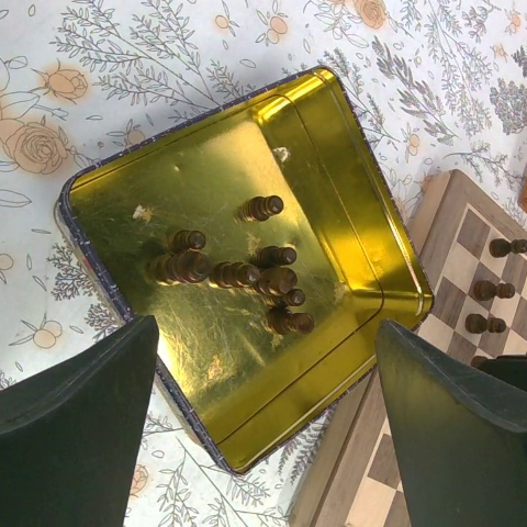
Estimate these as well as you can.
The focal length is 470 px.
What is the fingertip distance to the gold tray seen at (x=171, y=198)?
approximately 14.8 centimeters
